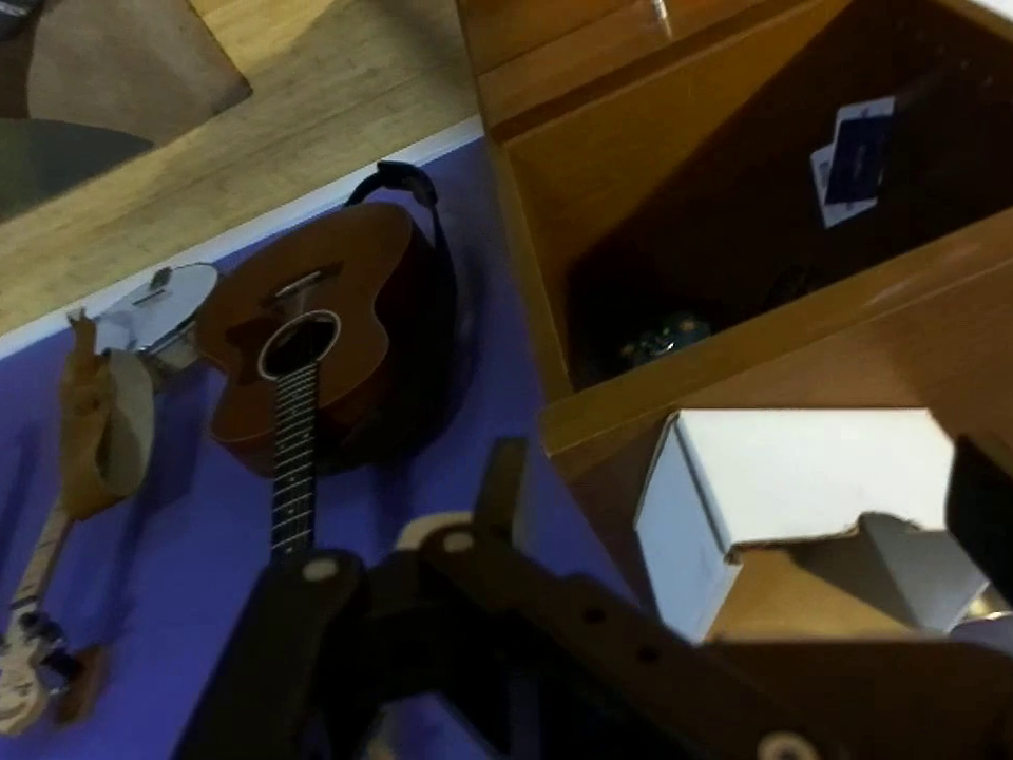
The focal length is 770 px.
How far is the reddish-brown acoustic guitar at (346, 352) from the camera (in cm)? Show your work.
Actual span ≈ 40.4 cm
Endpoints: (221, 443), (453, 277)
Apparent span = √((453 − 221)² + (443 − 277)²) = 285 px
Distance = focal length × actual span / apparent span = 770 × 40.4 / 285 = 109.2 cm
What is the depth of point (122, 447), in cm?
109.6
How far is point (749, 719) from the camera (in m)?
0.07
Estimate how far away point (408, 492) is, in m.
0.99
